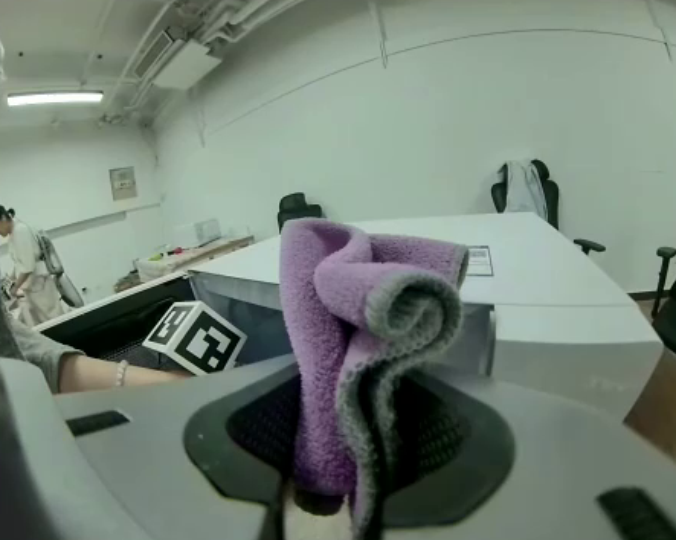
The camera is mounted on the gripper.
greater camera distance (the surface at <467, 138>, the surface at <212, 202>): The surface at <212, 202>
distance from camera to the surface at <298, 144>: 2.02 metres
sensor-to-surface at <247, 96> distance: 2.11 metres
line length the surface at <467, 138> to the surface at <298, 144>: 1.52 metres
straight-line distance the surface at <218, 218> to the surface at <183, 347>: 3.23 metres
